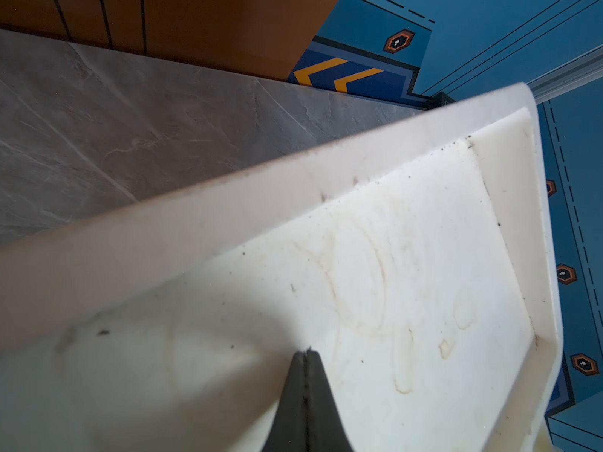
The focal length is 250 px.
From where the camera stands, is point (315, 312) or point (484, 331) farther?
point (484, 331)

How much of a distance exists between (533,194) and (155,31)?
0.40 meters

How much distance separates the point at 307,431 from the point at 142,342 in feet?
0.17

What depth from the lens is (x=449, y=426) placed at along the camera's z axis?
13.1 centimetres

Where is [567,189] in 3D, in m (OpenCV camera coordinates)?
(0.630, -0.081, 0.575)

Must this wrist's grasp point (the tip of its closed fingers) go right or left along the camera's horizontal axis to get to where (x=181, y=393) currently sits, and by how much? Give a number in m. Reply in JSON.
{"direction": "left", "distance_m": 0.040}

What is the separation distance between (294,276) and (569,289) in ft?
2.71

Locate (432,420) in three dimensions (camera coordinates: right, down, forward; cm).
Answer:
(6.6, 9.1, 12.5)

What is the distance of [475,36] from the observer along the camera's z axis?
398mm

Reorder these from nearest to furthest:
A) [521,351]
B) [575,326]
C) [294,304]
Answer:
[294,304]
[521,351]
[575,326]

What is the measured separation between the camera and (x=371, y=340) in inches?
4.38

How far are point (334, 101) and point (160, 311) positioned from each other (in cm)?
43.6

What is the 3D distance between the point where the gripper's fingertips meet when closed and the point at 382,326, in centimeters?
3.9

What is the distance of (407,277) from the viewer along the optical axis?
0.408 feet

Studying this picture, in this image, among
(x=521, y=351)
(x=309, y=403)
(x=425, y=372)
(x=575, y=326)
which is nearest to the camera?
(x=309, y=403)

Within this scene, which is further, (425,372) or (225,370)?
(425,372)

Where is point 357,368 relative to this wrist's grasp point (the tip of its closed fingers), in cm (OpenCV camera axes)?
(2.0, 0.7, 1.1)

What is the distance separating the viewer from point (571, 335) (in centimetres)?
59.3

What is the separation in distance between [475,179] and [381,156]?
4.36 inches

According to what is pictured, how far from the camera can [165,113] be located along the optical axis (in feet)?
1.01

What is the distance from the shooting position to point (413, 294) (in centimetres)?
12.5

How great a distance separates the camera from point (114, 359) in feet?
0.24

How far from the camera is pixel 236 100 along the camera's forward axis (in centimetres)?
35.3

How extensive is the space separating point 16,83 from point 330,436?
382 millimetres

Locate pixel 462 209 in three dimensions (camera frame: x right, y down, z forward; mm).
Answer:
(100, -9, 153)

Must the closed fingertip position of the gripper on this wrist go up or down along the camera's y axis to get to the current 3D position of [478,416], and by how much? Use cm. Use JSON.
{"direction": "down", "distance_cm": 5.4}

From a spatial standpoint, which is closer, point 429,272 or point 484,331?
point 429,272
